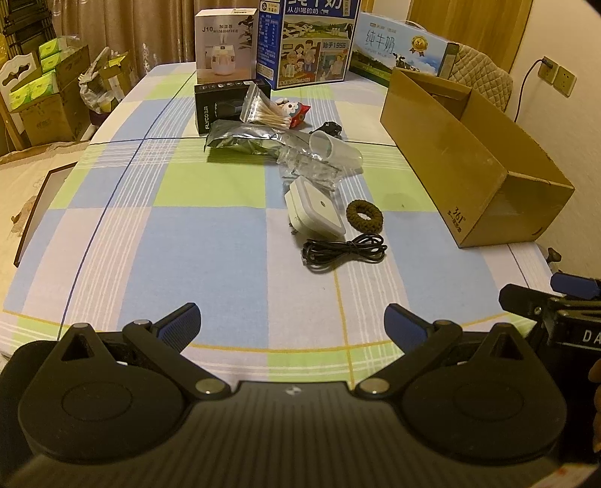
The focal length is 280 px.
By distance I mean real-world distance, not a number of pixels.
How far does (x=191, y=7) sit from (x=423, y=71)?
1.308 m

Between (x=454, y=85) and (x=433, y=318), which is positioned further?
(x=454, y=85)

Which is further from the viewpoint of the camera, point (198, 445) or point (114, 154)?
point (114, 154)

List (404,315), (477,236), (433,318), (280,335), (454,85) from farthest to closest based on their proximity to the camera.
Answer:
(454,85) → (477,236) → (433,318) → (280,335) → (404,315)

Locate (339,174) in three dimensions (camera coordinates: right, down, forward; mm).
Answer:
(65, -90, 388)

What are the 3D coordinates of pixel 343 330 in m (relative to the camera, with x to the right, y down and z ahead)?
(0.047, 0.087, 0.251)

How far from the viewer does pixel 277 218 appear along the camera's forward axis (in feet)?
1.096

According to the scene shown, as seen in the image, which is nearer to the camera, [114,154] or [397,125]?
[114,154]

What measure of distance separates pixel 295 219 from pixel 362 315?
0.386 feet

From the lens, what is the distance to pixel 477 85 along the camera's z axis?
725mm

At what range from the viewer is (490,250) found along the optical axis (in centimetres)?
33.5

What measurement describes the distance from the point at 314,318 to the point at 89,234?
29.0 cm

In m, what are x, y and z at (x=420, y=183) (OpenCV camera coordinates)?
(0.206, -0.087, 0.414)

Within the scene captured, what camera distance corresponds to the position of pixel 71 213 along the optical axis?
0.997 ft

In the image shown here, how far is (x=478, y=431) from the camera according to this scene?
3.7 cm

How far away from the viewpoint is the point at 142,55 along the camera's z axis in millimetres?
1257

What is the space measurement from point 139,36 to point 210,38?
1236 mm

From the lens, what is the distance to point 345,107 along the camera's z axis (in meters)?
0.559

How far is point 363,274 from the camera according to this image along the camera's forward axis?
0.293m

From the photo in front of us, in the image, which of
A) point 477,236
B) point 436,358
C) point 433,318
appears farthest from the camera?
point 477,236

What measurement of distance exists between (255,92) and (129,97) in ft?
1.226

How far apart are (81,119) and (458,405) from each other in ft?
4.817

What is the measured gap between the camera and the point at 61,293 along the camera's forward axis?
0.756 ft
